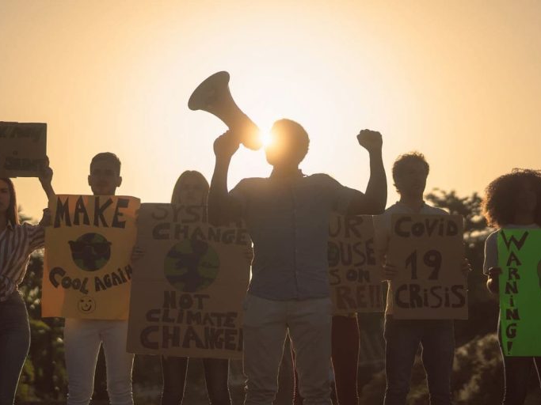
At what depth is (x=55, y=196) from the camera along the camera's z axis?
8.73m

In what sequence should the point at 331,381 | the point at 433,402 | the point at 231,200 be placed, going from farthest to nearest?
the point at 331,381 → the point at 433,402 → the point at 231,200

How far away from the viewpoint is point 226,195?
621 cm

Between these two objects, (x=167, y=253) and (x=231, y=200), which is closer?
(x=231, y=200)

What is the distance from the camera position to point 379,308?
353 inches

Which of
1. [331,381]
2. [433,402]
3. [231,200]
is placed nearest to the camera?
[231,200]

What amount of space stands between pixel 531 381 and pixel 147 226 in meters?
7.47

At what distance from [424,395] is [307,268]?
29.0 ft

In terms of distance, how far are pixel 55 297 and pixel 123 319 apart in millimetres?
630

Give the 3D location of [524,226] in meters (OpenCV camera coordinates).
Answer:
(2.04, 0.19, 8.19)

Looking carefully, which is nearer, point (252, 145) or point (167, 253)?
point (252, 145)

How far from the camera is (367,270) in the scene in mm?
9169

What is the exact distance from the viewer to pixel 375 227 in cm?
860

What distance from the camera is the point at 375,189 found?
6.16 meters

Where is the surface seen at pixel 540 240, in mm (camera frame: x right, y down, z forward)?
(2139, 304, 8096)

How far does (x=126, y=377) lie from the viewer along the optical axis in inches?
317

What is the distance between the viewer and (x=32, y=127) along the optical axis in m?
8.99

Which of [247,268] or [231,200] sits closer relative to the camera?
[231,200]

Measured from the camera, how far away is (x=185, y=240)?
8572mm

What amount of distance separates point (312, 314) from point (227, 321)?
2.28 m

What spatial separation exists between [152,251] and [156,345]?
81 centimetres

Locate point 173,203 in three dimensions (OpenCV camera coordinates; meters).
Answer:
(-0.81, 0.01, 8.67)

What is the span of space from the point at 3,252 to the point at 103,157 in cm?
113
